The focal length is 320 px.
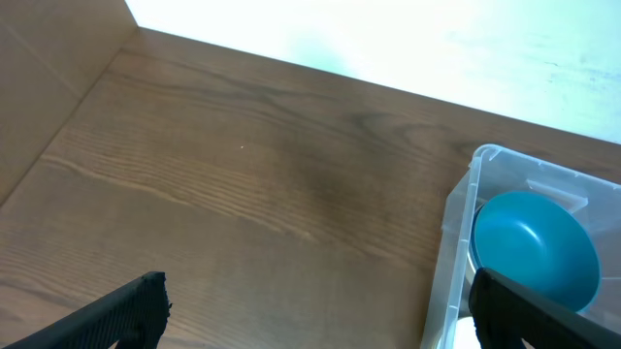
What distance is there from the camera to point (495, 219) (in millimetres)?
489

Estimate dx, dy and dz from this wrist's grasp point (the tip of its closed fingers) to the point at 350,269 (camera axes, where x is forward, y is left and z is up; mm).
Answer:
(399, -61, -116)

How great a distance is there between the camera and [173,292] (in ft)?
1.53

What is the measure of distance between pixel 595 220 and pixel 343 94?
462 mm

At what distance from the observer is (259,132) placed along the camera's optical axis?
592mm

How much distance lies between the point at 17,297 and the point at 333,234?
18.60 inches

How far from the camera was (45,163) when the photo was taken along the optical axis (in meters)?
0.54

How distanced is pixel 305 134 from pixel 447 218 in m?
0.29

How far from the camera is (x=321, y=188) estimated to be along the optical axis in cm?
55.0

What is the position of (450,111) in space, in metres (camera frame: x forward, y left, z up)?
(0.639, -0.282, 0.130)

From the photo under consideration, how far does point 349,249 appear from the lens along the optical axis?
1.665ft

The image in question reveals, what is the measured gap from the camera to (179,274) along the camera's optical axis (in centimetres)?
47.7

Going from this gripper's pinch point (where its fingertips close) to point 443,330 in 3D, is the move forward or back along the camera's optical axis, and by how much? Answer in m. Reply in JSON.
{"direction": "forward", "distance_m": 0.248}

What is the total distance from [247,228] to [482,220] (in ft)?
1.21

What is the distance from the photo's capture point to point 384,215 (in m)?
0.54

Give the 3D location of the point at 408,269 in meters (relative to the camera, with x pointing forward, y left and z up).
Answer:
(0.499, -0.152, -0.151)

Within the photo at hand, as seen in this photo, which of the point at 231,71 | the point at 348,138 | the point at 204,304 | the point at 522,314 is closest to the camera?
the point at 522,314

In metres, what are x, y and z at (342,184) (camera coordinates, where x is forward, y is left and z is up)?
(0.556, -0.052, -0.017)

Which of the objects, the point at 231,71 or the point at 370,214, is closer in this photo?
the point at 370,214

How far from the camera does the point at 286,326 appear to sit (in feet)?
1.49

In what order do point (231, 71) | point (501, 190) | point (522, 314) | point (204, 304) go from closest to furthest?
1. point (522, 314)
2. point (204, 304)
3. point (501, 190)
4. point (231, 71)

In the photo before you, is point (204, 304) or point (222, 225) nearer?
point (204, 304)

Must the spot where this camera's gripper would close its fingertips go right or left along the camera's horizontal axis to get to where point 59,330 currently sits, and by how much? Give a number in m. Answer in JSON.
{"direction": "left", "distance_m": 0.051}

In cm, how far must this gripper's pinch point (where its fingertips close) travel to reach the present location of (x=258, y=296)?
41.1

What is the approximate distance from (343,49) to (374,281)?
1.394ft

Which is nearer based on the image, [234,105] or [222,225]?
[222,225]

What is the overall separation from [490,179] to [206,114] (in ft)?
1.67
